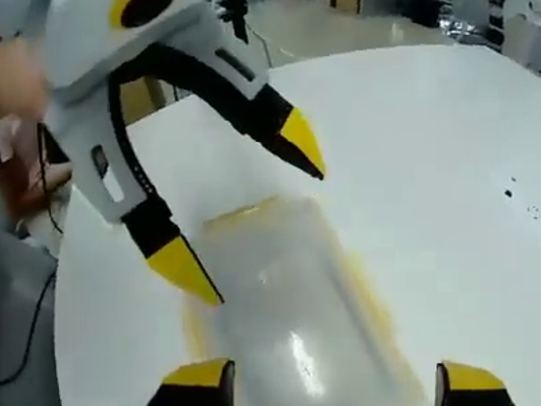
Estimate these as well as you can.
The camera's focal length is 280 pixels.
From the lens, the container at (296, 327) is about 215 millimeters away.
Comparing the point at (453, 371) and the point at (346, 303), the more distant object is the point at (346, 303).
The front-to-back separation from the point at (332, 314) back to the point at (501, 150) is 88 millimeters.
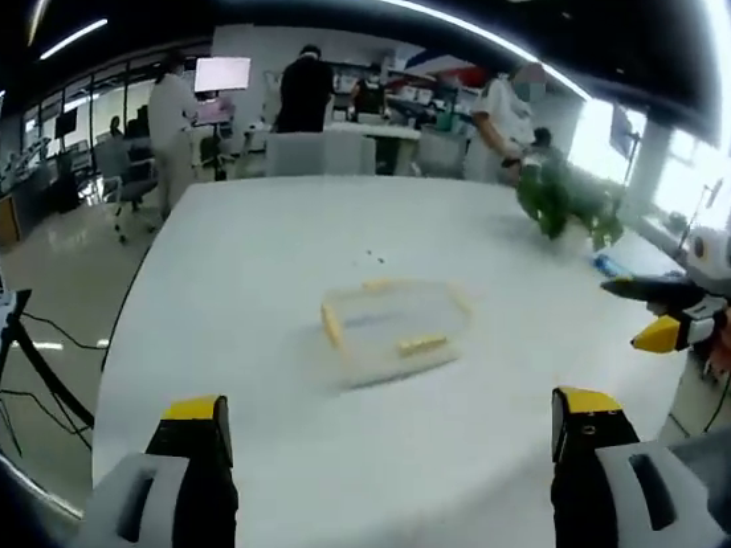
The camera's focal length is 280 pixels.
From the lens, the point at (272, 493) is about 199 millimeters away.
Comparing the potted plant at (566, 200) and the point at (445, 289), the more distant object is the potted plant at (566, 200).
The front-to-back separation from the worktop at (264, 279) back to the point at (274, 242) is 108 millimeters.
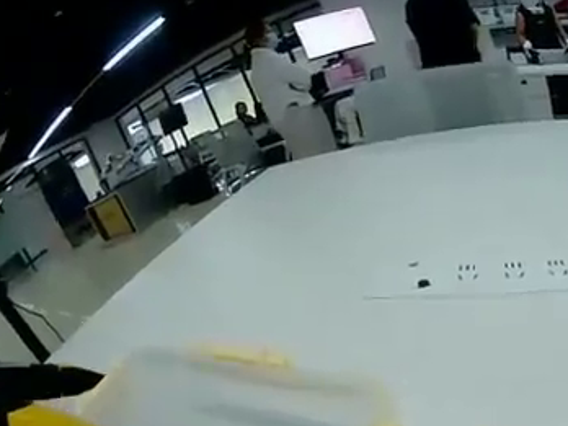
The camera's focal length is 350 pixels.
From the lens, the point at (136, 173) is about 4927 millimeters away.
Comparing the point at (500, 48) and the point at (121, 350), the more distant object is the point at (500, 48).
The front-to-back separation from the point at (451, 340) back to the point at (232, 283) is 208 millimeters.
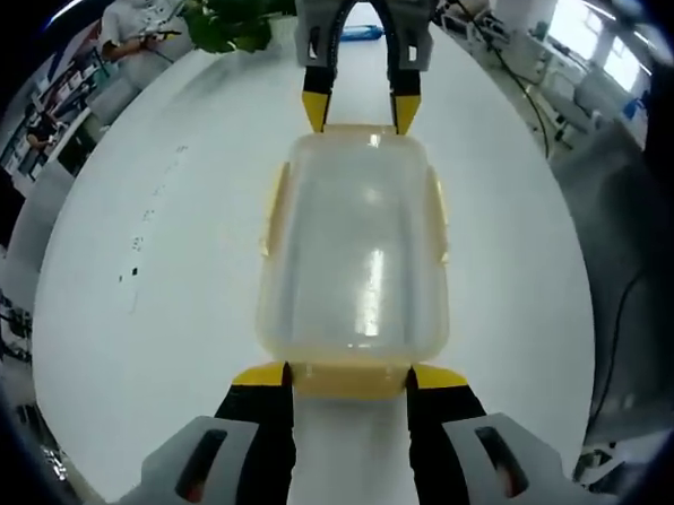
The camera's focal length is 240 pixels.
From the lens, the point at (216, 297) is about 206 millimeters away.
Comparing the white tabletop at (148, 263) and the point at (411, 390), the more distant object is the white tabletop at (148, 263).
